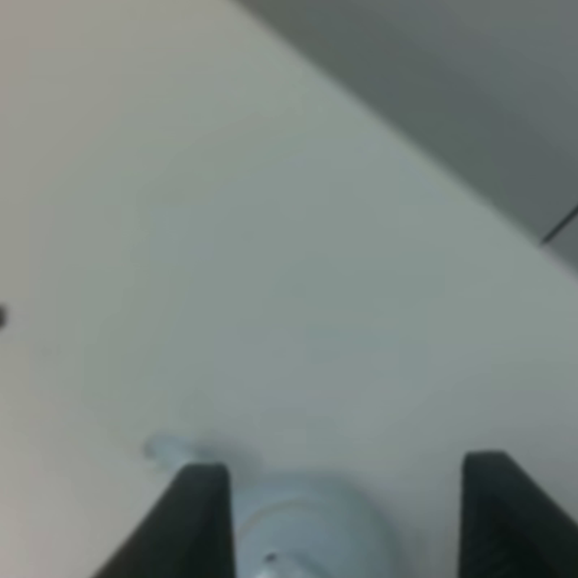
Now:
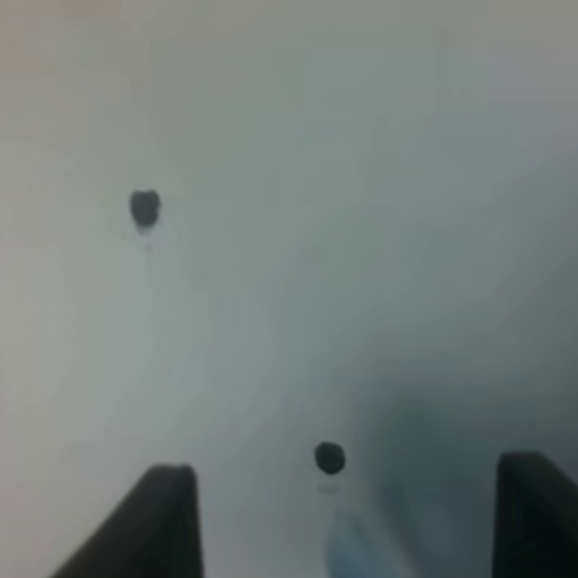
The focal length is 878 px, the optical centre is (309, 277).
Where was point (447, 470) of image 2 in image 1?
[205, 436]
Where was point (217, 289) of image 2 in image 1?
[32, 352]
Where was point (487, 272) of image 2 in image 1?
[205, 309]
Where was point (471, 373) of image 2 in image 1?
[208, 372]
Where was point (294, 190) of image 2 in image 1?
[73, 282]
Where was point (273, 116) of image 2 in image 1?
[52, 242]
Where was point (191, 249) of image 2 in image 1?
[10, 330]
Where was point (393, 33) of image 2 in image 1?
[119, 185]
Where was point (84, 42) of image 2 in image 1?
out of view
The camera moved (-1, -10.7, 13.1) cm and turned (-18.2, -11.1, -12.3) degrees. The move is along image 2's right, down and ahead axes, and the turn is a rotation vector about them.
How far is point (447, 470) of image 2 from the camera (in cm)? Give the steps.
Same point in image 1: (205, 436)
Lens distortion: small
Corrected for the turn = (205, 436) rotated by (18.2, 11.1, 12.3) degrees = (375, 149)
Disparity in y = 149 - 470 = -321 px
Pixels from centre = 149 - 277 = -128 px
Depth = (focal length * move down - pixels from centre * move ahead) / disparity = (878 * (-10.7) - (-128) * 13.1) / (-321) = (-9394.6 - (-1676.8)) / (-321) = -7717.8 / (-321) = 24.0 cm
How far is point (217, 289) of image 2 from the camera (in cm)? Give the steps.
Same point in image 1: (32, 352)
Lens distortion: small
Corrected for the turn = (32, 352) rotated by (18.2, 11.1, 12.3) degrees = (225, 30)
Disparity in y = 30 - 289 = -259 px
Pixels from centre = 30 - 277 = -247 px
Depth = (focal length * move down - pixels from centre * move ahead) / disparity = (878 * (-10.7) - (-247) * 13.1) / (-259) = (-9394.6 - (-3235.7)) / (-259) = -6158.9 / (-259) = 23.8 cm
